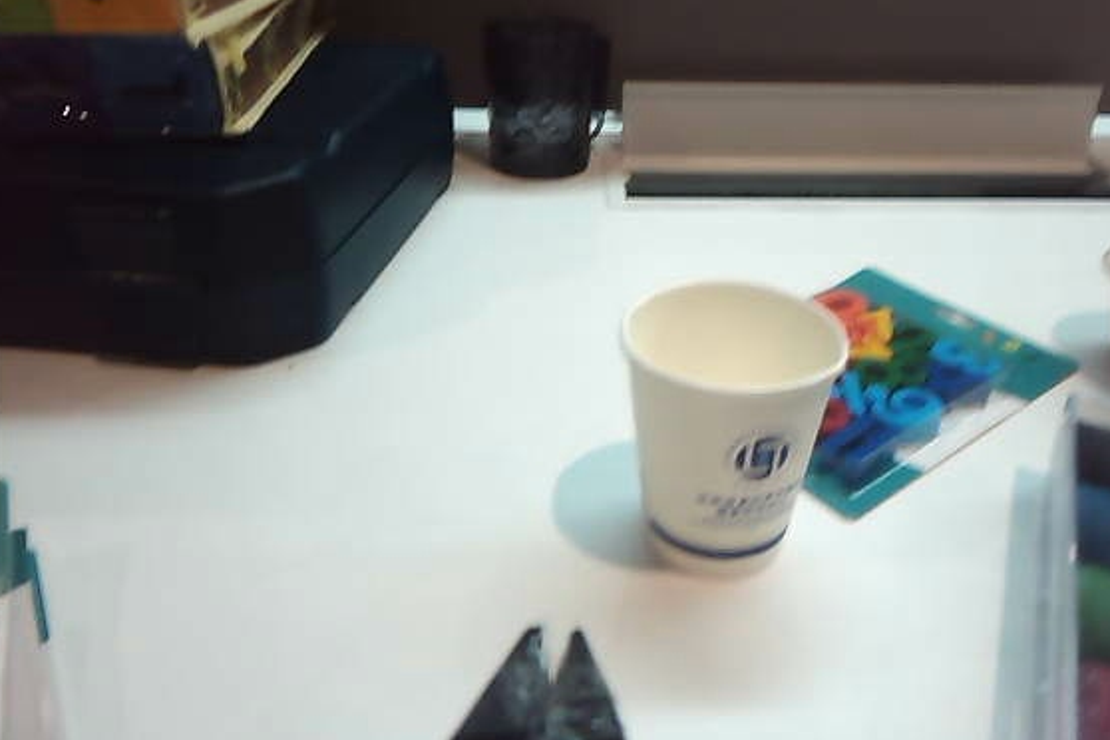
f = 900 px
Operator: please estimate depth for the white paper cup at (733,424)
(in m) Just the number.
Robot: 0.276
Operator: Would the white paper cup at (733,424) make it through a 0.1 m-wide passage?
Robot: yes
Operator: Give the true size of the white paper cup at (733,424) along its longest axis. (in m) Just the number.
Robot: 0.098
